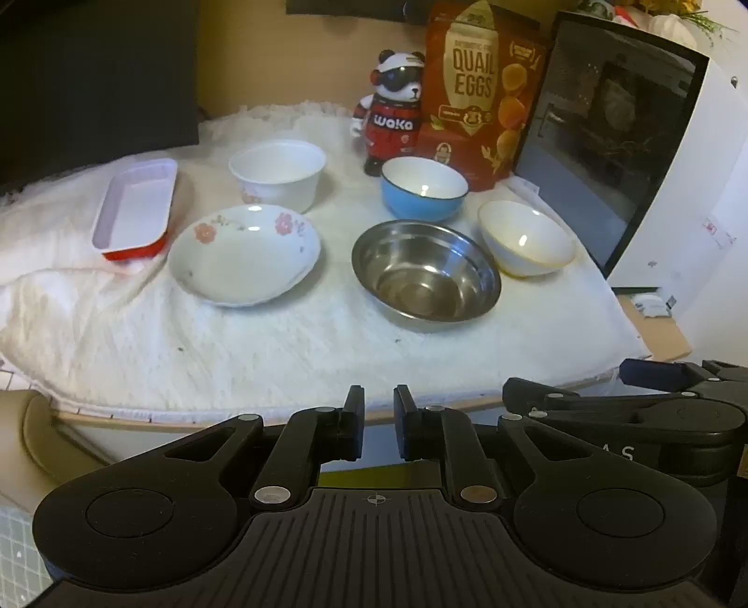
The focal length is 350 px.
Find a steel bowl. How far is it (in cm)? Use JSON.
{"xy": [427, 273], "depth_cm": 45.0}
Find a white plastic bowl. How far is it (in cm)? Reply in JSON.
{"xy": [526, 241], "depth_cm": 50.2}
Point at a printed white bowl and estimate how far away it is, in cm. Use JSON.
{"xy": [240, 256], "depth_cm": 42.3}
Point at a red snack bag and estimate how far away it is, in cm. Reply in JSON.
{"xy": [484, 62], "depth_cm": 46.3}
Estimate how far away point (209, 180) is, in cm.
50.4
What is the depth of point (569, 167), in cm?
54.0
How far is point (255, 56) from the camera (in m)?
0.502
